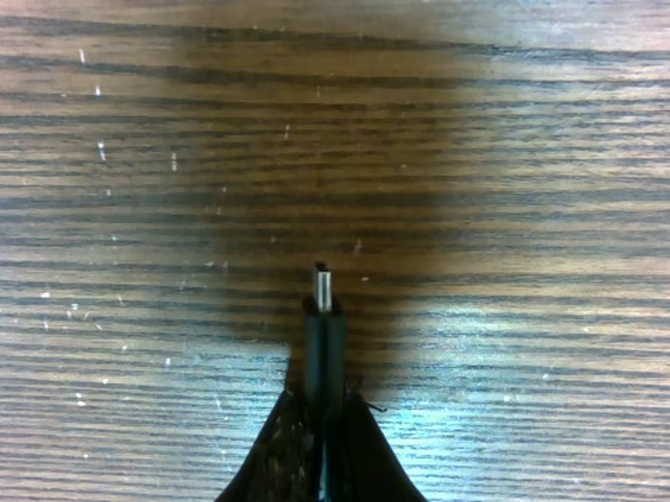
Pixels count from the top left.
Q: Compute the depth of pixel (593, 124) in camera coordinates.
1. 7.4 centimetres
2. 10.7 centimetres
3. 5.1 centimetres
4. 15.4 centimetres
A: 1
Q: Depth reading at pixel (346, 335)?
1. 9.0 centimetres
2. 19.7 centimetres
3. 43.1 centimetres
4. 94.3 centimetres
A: 1
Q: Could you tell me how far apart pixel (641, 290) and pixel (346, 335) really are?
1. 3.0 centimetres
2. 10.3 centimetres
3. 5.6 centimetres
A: 3
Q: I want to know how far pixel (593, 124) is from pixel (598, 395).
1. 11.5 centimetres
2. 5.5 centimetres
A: 2
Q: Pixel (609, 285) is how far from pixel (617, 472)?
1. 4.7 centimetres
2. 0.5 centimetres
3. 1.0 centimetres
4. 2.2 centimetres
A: 1
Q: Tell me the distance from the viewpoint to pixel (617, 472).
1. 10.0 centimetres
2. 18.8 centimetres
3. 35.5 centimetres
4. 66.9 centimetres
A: 1
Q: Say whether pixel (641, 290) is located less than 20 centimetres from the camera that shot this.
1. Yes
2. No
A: 1
